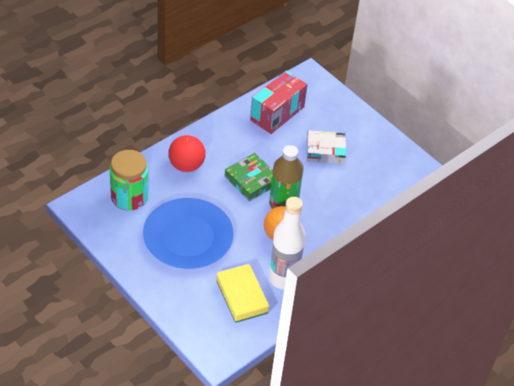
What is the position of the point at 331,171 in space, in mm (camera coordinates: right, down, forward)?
(162, -46, 2413)

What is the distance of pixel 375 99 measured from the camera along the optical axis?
2.792 m

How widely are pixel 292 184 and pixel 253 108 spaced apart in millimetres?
278

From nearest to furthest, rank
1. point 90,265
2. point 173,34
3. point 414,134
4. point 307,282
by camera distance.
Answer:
point 307,282 → point 414,134 → point 90,265 → point 173,34

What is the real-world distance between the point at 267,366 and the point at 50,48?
1.490 m

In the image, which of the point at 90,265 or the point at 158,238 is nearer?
the point at 158,238

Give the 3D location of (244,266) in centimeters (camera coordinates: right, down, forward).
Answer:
(-2.5, 14.6, 219.6)

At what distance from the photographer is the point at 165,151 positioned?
7.936ft

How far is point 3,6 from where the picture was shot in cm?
407.1

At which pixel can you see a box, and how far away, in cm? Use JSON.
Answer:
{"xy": [278, 102], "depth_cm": 243.3}

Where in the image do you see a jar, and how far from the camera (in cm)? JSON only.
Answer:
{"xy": [128, 180], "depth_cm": 223.1}

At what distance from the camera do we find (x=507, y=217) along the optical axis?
80.07 inches

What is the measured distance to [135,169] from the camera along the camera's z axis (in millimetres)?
2230

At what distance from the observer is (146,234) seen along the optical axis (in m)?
2.249

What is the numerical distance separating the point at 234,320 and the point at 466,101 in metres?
0.791

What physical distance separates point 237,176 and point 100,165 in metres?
1.335

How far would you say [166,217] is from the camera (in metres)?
2.288

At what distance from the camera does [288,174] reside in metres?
2.238

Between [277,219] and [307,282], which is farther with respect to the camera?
[277,219]
